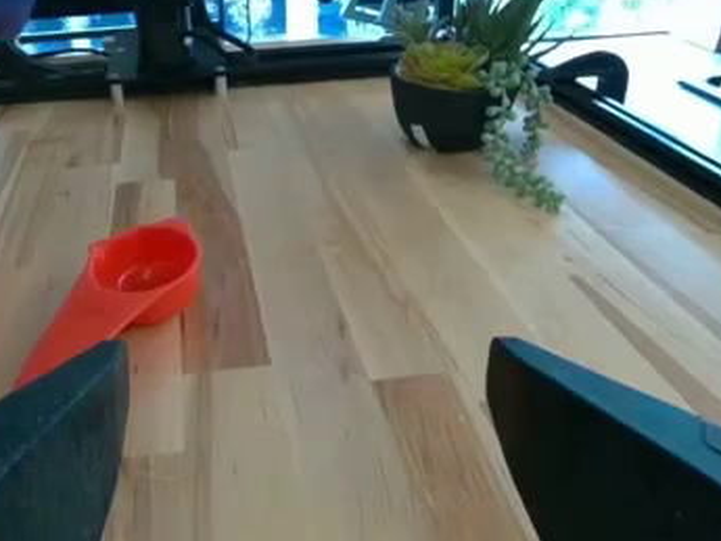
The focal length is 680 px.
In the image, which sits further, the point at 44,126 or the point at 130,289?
the point at 44,126

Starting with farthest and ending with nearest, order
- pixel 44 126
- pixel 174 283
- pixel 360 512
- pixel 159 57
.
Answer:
pixel 159 57 → pixel 44 126 → pixel 174 283 → pixel 360 512

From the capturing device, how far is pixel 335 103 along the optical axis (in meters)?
0.667

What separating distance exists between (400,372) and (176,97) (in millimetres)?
458

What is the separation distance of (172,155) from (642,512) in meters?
0.520

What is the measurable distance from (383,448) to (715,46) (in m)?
3.967

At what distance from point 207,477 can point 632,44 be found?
13.227ft

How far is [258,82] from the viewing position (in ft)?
2.347

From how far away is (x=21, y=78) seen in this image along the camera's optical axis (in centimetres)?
64.8

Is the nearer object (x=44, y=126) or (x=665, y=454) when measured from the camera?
(x=665, y=454)

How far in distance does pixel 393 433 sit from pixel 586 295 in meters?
0.157

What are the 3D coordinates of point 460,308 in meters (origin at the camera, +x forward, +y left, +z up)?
(0.382, -0.052, -0.020)

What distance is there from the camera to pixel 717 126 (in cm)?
310.1

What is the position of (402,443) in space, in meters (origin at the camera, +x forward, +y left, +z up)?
(0.296, -0.016, -0.073)

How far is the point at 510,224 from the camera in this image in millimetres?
466

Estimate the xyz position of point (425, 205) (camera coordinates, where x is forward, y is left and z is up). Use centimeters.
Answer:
(48.3, -4.3, 4.5)

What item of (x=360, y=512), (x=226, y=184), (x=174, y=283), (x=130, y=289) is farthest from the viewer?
(x=226, y=184)

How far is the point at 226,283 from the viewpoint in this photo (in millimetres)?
390

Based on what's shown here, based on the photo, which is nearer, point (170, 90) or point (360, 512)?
point (360, 512)

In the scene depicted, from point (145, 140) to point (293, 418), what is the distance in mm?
361

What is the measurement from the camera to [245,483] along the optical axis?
0.886 ft

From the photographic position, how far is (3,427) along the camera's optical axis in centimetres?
6.9

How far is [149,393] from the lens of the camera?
308 mm
